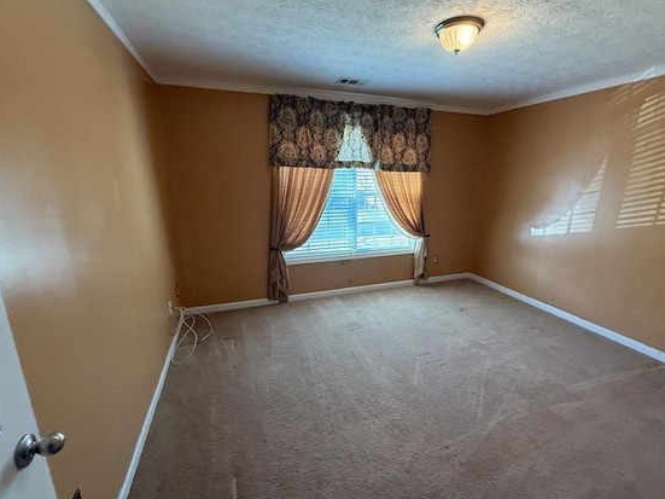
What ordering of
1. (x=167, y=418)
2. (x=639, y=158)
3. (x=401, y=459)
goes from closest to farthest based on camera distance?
(x=401, y=459) < (x=167, y=418) < (x=639, y=158)

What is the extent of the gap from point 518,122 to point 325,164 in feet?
7.69

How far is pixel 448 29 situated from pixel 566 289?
2.84m

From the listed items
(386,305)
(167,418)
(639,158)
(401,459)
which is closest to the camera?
(401,459)

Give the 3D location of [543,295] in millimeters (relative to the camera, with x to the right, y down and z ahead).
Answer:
(2381, 514, 3516)

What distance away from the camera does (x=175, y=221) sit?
10.9 feet

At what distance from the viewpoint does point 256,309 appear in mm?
3686

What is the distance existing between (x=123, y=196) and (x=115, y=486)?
145cm

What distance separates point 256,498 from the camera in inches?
61.7

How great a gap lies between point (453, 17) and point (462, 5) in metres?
0.12

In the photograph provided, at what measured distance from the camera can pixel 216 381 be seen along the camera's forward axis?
2.47m

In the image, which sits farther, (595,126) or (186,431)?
(595,126)

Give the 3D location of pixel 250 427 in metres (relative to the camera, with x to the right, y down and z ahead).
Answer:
(-0.49, 1.07, 2.01)

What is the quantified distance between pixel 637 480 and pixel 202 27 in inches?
133

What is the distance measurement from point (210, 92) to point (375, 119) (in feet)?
5.60

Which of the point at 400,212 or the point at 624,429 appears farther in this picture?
the point at 400,212

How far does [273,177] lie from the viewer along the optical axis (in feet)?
11.4

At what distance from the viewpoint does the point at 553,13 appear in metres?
1.65

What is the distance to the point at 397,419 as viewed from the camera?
2016 millimetres

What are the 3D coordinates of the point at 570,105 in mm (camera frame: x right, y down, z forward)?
(2350, -1416, 3064)

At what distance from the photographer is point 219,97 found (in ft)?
10.5

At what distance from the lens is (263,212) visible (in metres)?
3.56

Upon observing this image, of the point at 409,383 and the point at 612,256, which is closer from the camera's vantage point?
the point at 409,383
